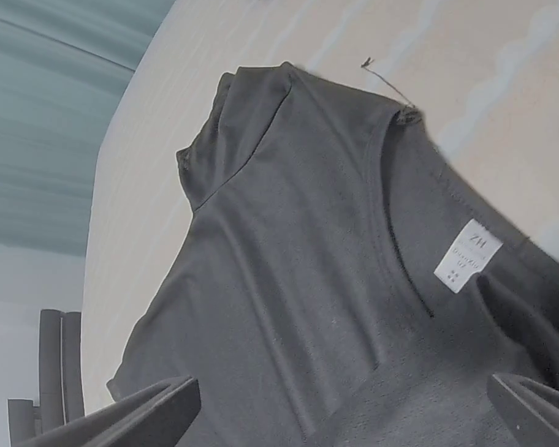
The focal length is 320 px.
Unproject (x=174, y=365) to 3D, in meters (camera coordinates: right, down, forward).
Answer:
(-0.122, 0.159, 0.340)

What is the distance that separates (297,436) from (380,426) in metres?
0.078

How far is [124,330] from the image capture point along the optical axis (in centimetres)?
53.0

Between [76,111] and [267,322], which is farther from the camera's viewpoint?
[76,111]

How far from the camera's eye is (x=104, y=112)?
65.16 inches

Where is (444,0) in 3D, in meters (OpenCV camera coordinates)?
(0.104, -0.150, 0.166)

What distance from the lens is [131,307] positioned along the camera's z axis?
0.511m

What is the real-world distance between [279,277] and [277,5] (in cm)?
32.0

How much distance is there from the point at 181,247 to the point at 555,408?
361mm

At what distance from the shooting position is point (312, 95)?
22.8cm

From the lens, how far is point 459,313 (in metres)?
0.118

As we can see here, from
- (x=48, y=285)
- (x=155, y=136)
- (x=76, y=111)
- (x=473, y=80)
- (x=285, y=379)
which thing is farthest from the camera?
(x=48, y=285)

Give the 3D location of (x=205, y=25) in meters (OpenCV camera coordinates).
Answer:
(-0.153, -0.375, 0.552)

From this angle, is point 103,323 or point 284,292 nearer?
point 284,292

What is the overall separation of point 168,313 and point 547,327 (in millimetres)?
368

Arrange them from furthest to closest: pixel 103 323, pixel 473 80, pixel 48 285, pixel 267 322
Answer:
pixel 48 285 > pixel 103 323 > pixel 267 322 > pixel 473 80

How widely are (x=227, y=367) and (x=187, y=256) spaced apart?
0.137 m

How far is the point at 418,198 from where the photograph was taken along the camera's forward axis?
15.7 cm

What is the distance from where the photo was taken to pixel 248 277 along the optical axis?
0.247 m

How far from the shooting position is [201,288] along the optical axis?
317 millimetres

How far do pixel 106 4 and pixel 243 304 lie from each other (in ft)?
5.350

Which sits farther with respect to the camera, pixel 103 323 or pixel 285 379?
pixel 103 323

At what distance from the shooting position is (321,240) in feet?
0.670
